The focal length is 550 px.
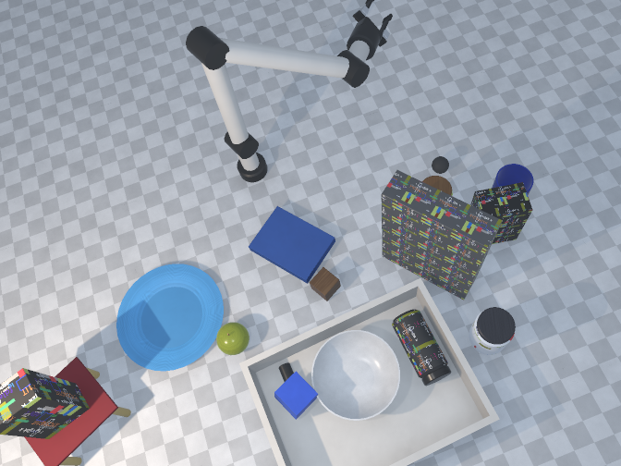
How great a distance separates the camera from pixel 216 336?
45.50 inches

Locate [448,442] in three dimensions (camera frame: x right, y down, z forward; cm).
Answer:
(24.9, 37.7, 99.1)

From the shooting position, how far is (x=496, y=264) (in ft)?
3.892

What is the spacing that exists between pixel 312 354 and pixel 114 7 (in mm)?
1178

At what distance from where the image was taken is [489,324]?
3.397 ft

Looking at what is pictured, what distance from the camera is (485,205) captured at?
42.52 inches

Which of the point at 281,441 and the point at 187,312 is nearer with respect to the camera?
the point at 281,441

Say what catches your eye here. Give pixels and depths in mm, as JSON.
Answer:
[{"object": "block", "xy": [296, 395], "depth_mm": 1056}, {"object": "bowl", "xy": [356, 374], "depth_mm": 1125}, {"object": "box", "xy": [292, 244], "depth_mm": 1238}, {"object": "ball", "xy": [440, 165], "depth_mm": 1257}]

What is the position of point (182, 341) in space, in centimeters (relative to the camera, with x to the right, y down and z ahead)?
(-27.5, 23.4, 120.3)

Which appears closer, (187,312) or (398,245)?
(398,245)

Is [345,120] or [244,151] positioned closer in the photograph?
[244,151]

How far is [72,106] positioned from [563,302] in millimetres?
1311

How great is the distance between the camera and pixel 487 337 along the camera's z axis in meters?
1.026

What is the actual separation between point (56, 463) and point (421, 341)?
0.723m

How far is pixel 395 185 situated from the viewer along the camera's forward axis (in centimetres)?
95.5

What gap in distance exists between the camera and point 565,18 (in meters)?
1.423

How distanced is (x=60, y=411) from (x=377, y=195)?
30.76 inches

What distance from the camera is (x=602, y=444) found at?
1.024m
